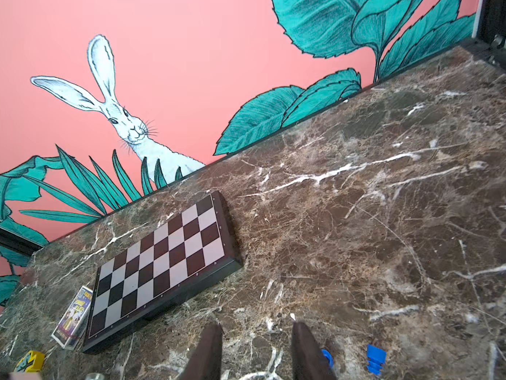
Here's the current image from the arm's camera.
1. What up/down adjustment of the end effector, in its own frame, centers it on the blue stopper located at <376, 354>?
down: 14.3 centimetres
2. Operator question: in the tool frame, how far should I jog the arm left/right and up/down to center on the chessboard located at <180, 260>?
left: 11.6 centimetres, down: 17.1 centimetres
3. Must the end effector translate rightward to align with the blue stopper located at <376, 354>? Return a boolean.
true
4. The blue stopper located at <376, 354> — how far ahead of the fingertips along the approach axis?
8.2 centimetres
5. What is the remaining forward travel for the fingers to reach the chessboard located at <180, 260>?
23.5 centimetres
